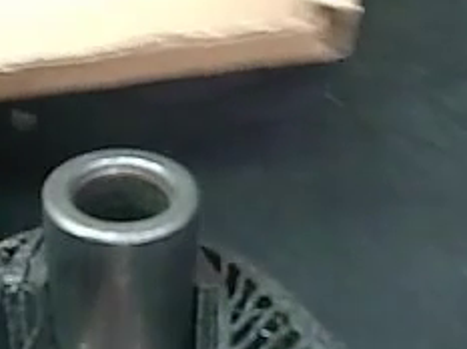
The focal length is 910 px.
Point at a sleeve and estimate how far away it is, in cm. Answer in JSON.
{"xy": [121, 325], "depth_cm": 11.2}
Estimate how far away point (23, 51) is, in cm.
19.7
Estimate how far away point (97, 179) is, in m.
0.116
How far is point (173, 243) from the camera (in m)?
0.107
